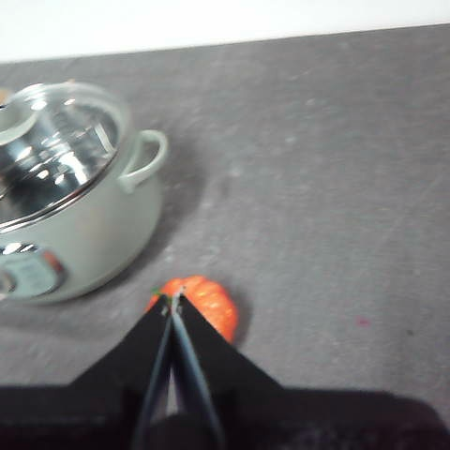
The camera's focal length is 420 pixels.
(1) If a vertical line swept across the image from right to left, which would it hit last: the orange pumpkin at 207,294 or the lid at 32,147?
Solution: The lid.
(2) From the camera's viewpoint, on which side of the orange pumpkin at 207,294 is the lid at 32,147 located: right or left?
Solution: Left.
